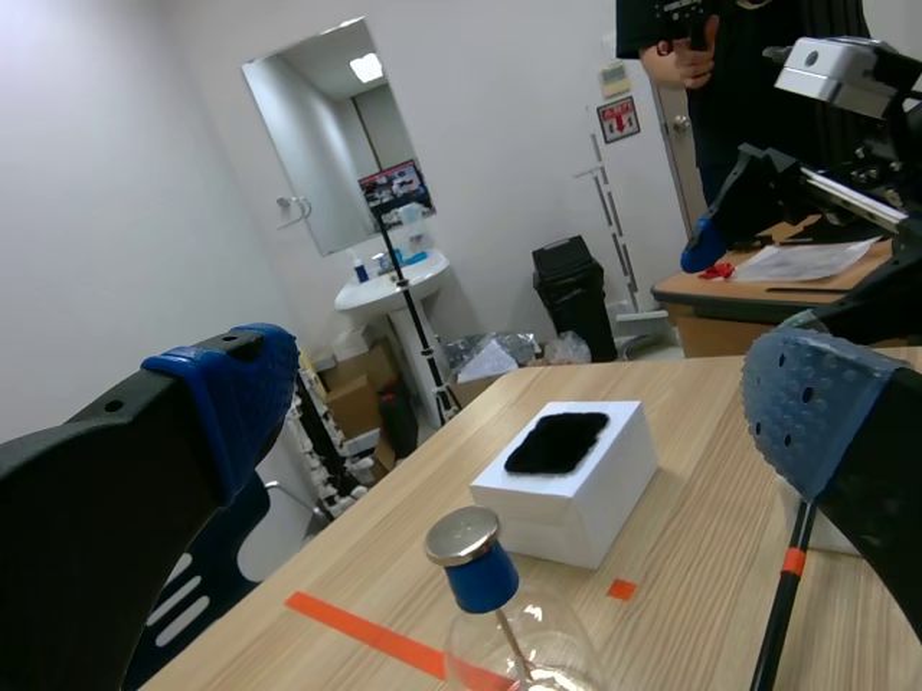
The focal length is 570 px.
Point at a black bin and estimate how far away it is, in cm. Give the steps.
Location: (568, 274)
Endpoints: (546, 306), (604, 296)
Apparent span = √((604 − 546)² + (306 − 296)²) = 59 px
True span ≈ 26.0 cm
Distance from the camera = focal length × true span ÷ apparent span = 570 × 26.0 ÷ 59 = 251.2 cm
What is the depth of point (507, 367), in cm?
239.3
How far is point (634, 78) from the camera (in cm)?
242.4
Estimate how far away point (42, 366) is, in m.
1.285
